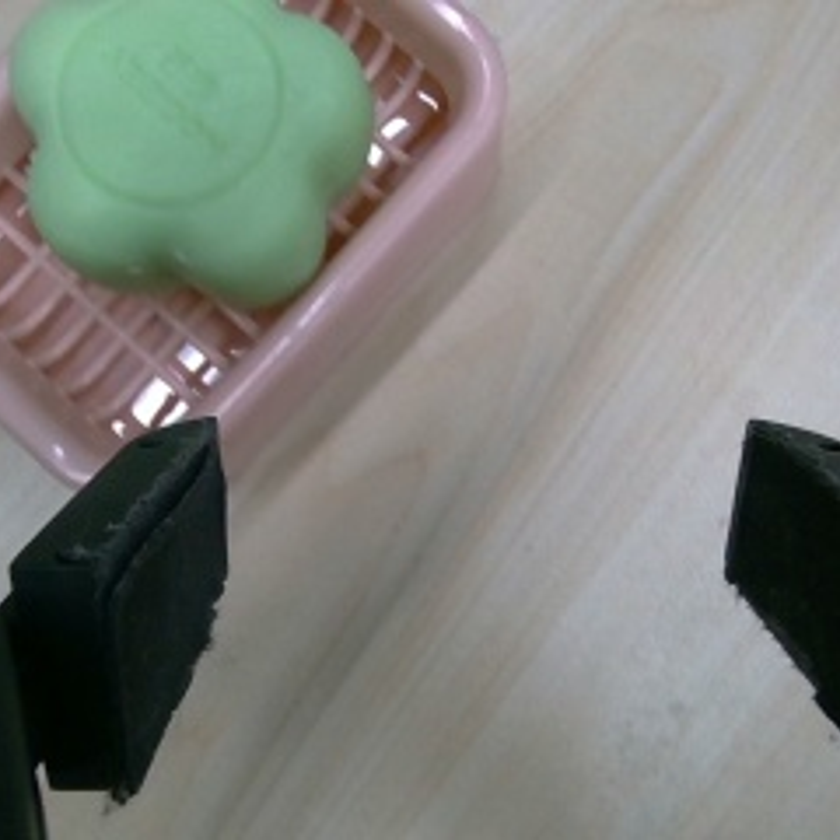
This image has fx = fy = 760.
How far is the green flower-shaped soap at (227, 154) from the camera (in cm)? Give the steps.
Actual span ≈ 5.9 cm
Opposite edges: (33, 154), (369, 154)
Span in the image = 369 - 33 = 336 px
Distance = focal length * actual span / span in the image = 760 * 5.9 / 336 = 13.3 cm
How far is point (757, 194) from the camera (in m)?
0.179
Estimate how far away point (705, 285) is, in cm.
17.8
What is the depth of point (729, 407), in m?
0.176
